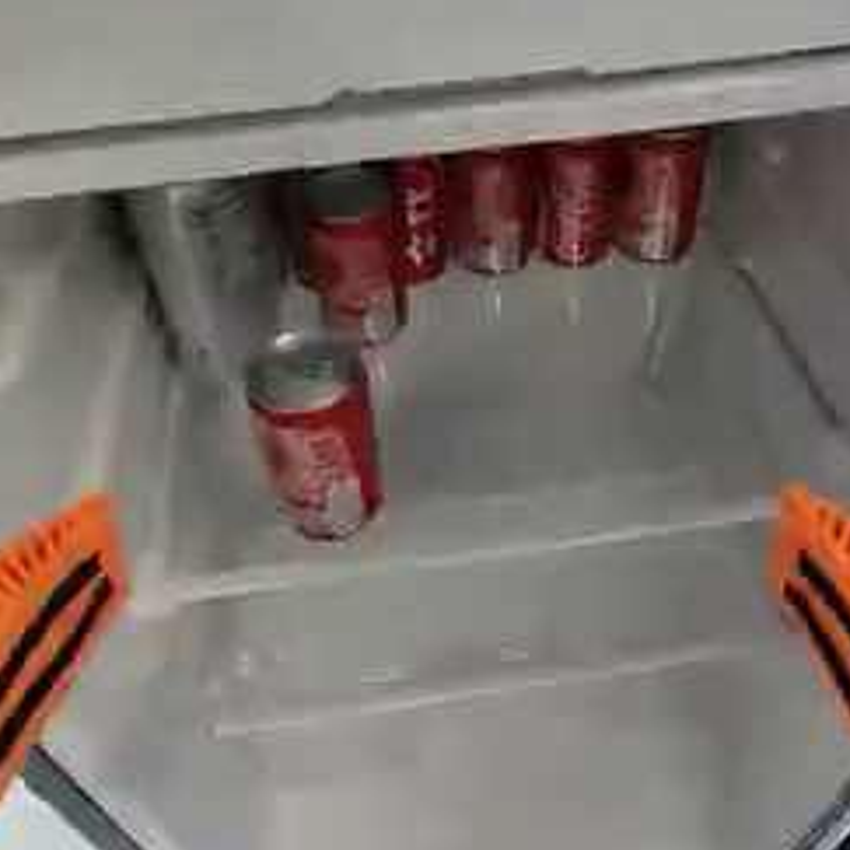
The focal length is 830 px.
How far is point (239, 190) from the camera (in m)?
0.44
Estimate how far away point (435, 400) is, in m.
0.70
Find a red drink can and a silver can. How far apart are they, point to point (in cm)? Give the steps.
Red drink can: at (491, 183), depth ~ 52.9 cm
Silver can: at (211, 246), depth ~ 44.2 cm
Offset in the image plane ~ 16.1 cm
Depth offset = 52.9 - 44.2 = 8.7 cm
Distance = sqrt(offset in the image plane**2 + depth offset**2) = sqrt(16.1**2 + 8.7**2) = 18.3 cm
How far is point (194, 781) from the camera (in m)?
0.48
